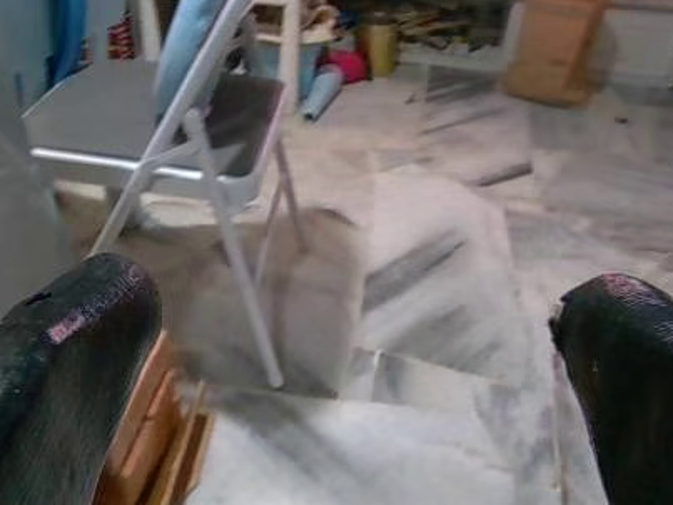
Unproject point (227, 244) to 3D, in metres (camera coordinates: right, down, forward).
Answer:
(-0.157, -0.011, 0.962)

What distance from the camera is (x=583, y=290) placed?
105 millimetres

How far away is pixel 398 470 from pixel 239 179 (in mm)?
497

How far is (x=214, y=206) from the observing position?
0.92 m

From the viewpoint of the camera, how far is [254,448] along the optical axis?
1.03 meters

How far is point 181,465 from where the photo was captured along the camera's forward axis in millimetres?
994

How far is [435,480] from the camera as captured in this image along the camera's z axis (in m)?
1.02

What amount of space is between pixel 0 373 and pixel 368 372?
114.4 centimetres

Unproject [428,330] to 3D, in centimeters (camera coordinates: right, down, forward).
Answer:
(17.0, 14.7, 128.5)

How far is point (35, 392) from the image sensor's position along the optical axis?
0.06m

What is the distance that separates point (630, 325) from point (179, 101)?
813 mm

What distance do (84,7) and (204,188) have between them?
42.7cm

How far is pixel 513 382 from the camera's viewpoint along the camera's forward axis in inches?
47.09

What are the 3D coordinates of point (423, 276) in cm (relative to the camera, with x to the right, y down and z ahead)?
(17.7, 5.1, 141.6)

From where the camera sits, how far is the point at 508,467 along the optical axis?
104.9 centimetres

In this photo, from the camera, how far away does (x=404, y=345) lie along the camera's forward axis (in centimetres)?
125.0

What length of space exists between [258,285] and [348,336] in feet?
0.73
